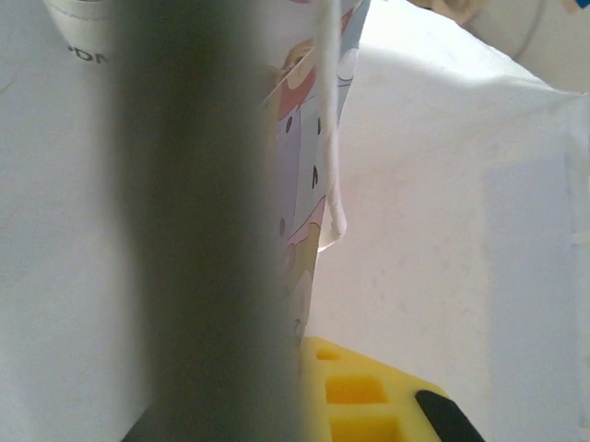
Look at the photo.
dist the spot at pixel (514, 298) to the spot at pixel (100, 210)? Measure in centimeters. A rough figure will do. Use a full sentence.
The spot at pixel (100, 210) lies at a distance from the spot at pixel (514, 298) of about 46 centimeters.
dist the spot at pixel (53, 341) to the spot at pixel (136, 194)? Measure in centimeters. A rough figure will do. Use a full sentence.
The spot at pixel (136, 194) lies at a distance from the spot at pixel (53, 341) of about 16 centimeters.
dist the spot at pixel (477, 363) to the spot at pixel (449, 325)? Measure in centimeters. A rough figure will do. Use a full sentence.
The spot at pixel (449, 325) lies at a distance from the spot at pixel (477, 363) of about 5 centimeters.
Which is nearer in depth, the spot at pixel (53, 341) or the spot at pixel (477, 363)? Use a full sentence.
When the spot at pixel (53, 341) and the spot at pixel (477, 363) are compared by distance to the camera, the closer is the spot at pixel (53, 341).
